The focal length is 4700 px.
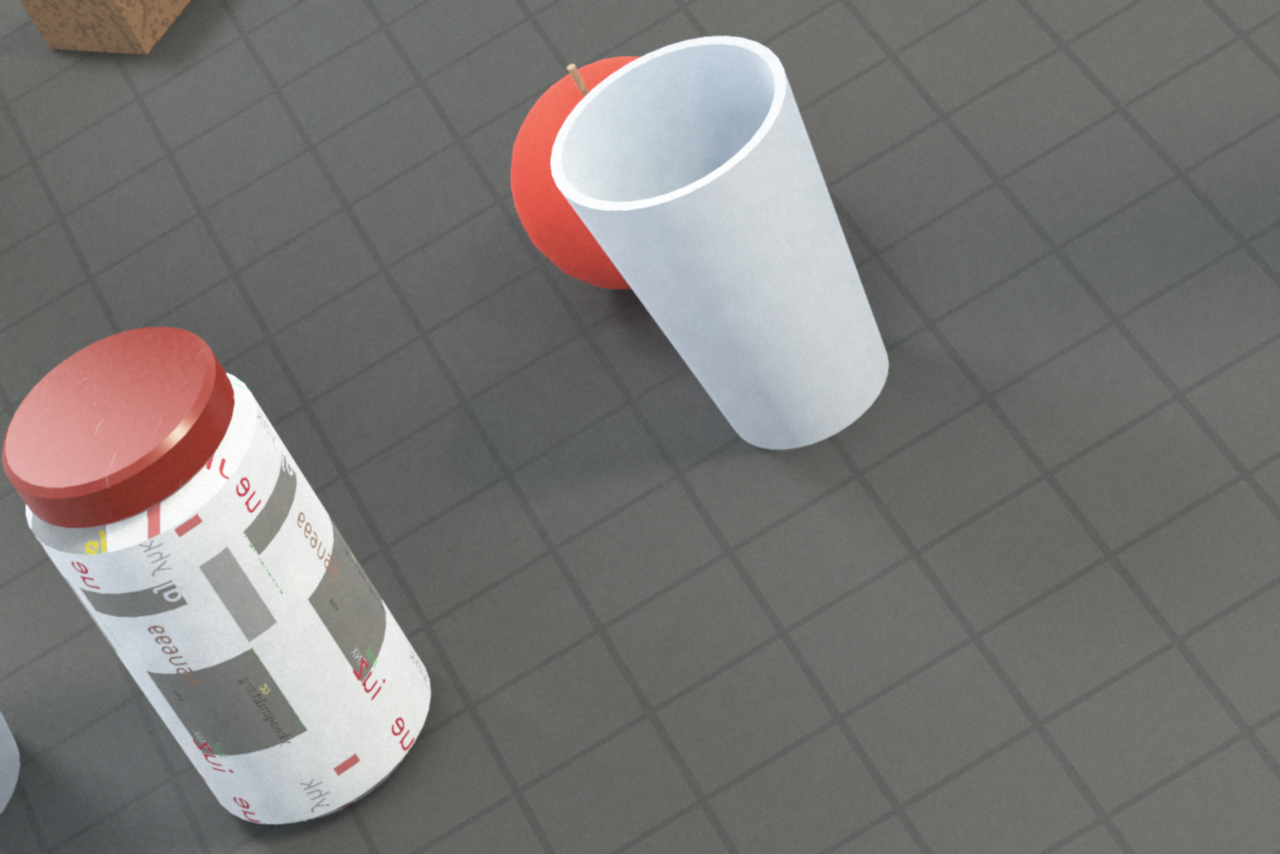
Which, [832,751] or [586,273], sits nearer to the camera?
[832,751]

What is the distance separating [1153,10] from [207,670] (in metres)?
0.357

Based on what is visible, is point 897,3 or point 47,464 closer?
point 47,464

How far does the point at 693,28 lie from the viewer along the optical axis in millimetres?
1470

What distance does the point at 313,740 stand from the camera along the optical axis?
1.247m

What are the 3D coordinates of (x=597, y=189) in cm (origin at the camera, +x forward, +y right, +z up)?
(128.1, -1.2, 6.5)

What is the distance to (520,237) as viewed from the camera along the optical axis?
56.20 inches

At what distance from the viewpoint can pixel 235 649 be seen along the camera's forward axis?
1224 millimetres

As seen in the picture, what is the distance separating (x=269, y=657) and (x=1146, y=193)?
28.5cm

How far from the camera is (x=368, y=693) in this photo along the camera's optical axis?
1.253 metres

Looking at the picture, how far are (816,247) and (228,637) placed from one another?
0.625 feet

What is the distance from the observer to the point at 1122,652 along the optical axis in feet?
3.909

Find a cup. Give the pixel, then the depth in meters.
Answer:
[727,235], 1.244 meters

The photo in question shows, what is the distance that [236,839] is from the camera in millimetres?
1280

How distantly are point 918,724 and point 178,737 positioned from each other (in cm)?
20.3

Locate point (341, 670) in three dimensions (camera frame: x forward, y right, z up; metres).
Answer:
(1.244, -0.079, -0.064)

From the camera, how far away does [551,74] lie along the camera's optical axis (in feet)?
4.869
